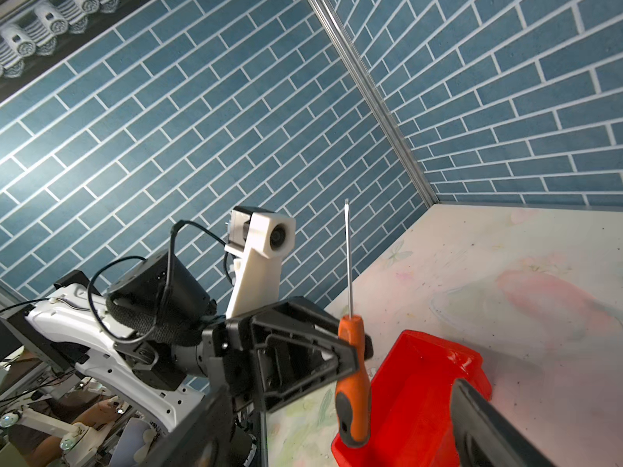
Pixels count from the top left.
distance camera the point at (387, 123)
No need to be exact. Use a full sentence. From the lens, the point at (387, 123) is about 0.79 metres away.
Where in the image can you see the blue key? I can't see the blue key here.
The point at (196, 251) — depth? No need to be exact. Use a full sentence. The point at (196, 251) has a depth from the camera of 0.74 metres.
